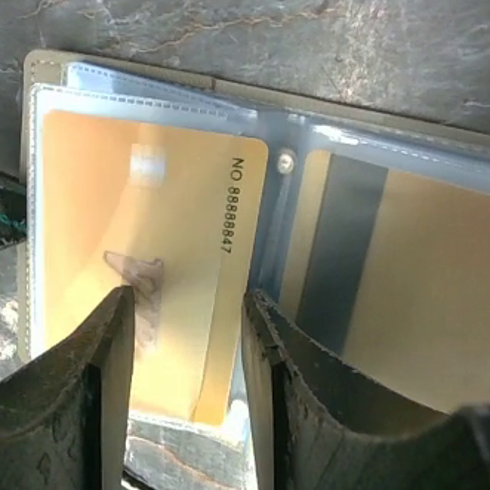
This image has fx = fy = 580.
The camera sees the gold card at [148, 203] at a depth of 0.149 m.
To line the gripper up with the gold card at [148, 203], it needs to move 0.009 m to the left.
